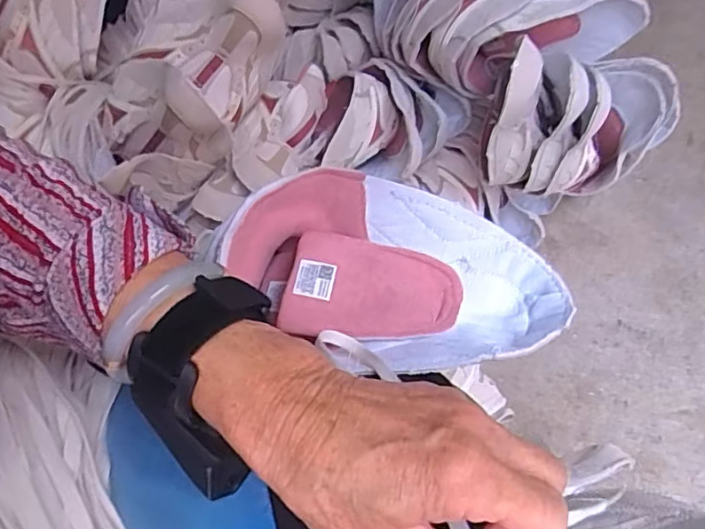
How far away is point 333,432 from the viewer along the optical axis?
8.84 inches

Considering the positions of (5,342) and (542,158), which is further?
(542,158)

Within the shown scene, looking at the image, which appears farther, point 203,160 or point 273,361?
point 203,160

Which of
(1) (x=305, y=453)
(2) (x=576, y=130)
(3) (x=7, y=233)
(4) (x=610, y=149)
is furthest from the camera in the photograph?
(4) (x=610, y=149)

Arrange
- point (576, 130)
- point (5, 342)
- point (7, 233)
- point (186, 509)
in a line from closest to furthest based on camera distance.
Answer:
point (7, 233)
point (186, 509)
point (5, 342)
point (576, 130)

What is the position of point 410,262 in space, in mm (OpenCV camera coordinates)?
(39, -1, 406)

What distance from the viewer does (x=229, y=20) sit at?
62.6 cm

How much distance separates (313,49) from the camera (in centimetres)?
88.0

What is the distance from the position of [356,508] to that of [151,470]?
0.142m

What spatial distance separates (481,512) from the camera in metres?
0.212

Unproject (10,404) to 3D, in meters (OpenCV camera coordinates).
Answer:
(-0.180, 0.073, 0.317)

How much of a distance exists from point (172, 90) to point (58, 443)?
365 millimetres

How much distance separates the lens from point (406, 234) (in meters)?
0.414

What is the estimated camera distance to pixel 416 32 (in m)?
0.703

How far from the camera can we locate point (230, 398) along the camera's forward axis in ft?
0.761

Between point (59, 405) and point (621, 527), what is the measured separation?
28.6 cm

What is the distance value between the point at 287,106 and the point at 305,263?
0.360 metres

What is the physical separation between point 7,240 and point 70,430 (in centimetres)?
11.1

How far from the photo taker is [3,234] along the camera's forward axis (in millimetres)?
257

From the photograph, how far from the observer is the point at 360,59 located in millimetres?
856

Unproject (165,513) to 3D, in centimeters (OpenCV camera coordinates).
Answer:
(-9.4, 12.5, 30.3)

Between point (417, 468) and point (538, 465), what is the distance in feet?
0.175
